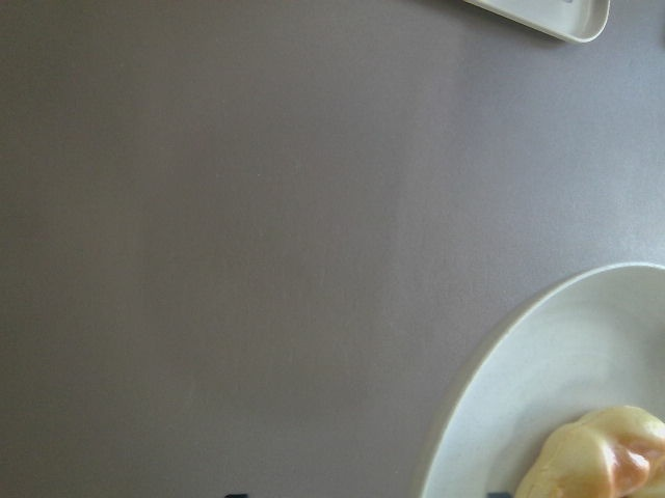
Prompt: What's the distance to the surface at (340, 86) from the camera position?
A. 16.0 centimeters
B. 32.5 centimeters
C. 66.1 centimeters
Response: B.

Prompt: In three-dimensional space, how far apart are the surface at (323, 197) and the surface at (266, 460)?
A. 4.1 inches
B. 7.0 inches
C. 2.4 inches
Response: B.

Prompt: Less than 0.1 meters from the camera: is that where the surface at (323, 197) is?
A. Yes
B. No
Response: B.

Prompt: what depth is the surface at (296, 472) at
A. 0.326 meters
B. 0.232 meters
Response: A.

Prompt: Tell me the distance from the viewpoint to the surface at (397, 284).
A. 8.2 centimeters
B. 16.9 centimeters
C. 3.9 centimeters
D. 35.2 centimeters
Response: D.

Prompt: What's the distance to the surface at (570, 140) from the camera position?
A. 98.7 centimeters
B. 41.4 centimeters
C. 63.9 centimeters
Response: B.

